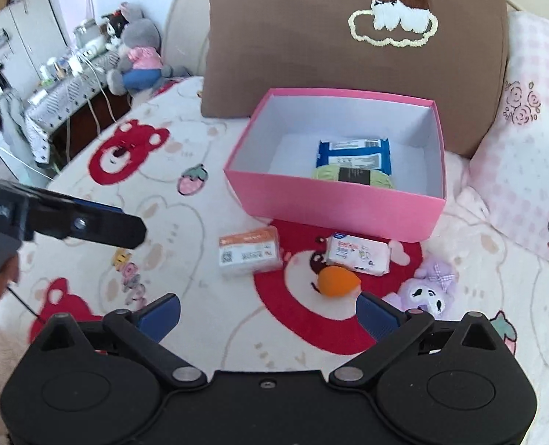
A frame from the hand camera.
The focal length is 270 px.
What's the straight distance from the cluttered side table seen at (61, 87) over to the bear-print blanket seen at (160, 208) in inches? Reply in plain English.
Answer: approx 36.6 inches
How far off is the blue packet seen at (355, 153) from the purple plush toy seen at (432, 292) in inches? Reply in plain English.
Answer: Roughly 10.0 inches.
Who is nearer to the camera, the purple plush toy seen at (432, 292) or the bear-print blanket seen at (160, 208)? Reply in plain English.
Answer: The purple plush toy is closer.
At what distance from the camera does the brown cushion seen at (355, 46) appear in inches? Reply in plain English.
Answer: That's 14.4 inches.
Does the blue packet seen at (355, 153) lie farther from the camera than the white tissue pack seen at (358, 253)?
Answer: Yep.
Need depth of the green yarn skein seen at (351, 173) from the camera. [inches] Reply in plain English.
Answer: It's about 13.8 inches away.
